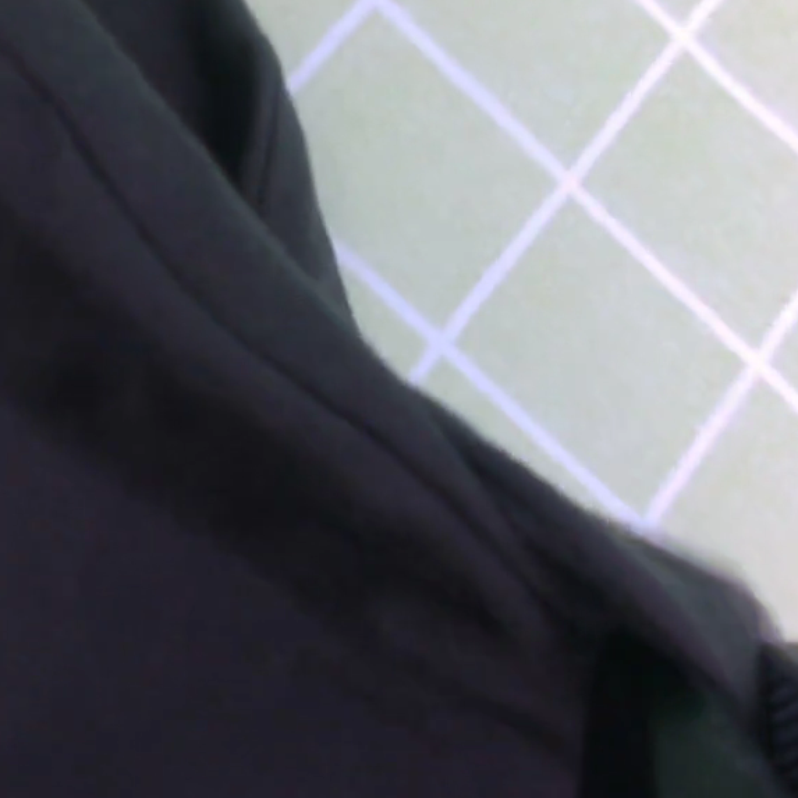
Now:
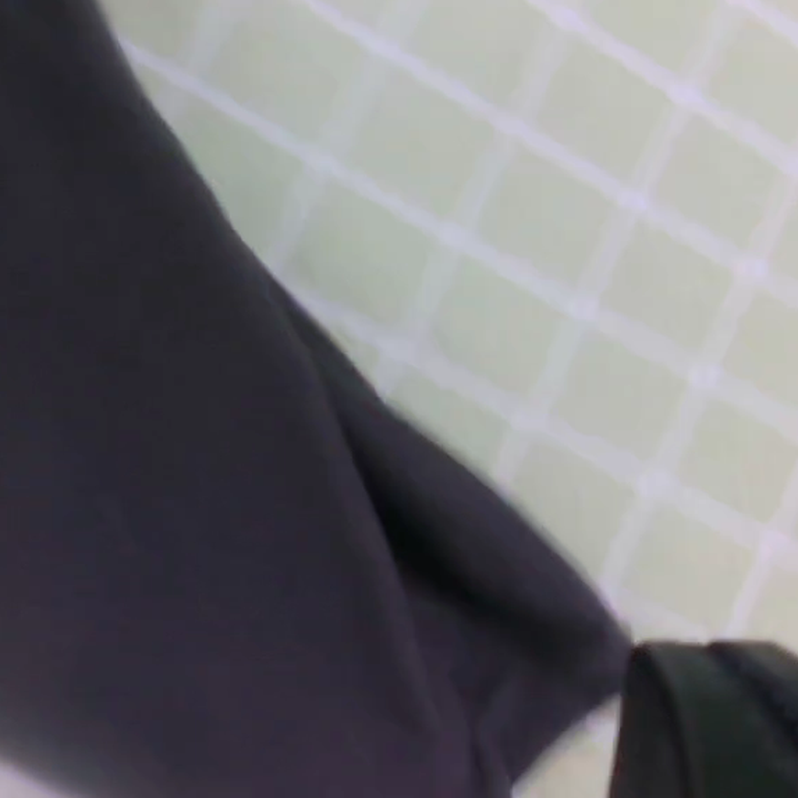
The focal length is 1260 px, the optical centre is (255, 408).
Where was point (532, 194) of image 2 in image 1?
out of view
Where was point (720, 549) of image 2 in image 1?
out of view
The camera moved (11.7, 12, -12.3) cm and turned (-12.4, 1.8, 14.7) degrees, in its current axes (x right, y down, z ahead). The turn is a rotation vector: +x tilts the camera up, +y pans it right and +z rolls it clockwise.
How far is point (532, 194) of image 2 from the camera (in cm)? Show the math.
Match in image 1: out of view, so can't triangulate
Depth by eye ≈ 38.7 cm
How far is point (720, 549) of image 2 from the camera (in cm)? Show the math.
Match in image 1: out of view, so can't triangulate
Depth by eye ≈ 40.4 cm
